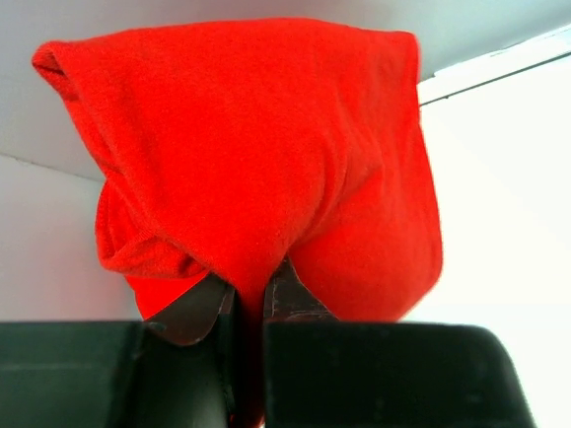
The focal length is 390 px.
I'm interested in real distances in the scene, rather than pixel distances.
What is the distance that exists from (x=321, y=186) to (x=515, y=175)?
25.8 cm

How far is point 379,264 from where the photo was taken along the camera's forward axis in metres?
0.19

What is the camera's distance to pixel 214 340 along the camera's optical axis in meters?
0.07

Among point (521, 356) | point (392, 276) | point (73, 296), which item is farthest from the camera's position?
point (73, 296)

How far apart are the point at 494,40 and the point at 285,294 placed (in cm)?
35.0

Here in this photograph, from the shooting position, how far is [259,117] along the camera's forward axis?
5.89 inches

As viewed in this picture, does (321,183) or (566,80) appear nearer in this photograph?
(321,183)

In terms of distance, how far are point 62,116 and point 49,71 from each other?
0.19m

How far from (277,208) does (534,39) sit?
0.35 metres

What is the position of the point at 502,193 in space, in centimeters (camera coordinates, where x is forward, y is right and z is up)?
(33.7, 18.7, 1.7)

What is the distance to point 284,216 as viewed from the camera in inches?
5.41

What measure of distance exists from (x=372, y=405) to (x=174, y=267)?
126 millimetres

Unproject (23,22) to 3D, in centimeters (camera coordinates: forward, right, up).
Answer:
(20.5, -14.4, 10.5)

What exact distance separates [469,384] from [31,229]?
1.238 feet

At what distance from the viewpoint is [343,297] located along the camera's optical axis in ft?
0.58

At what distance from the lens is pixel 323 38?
0.18 metres

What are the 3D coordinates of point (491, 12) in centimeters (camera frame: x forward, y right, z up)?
(30.0, 15.8, 15.5)

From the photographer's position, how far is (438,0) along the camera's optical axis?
269mm

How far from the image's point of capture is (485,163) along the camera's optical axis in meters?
0.34

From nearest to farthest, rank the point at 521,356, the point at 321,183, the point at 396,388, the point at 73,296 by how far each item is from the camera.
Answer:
1. the point at 396,388
2. the point at 321,183
3. the point at 521,356
4. the point at 73,296

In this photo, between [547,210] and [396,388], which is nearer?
[396,388]

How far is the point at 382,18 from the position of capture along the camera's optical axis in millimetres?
270
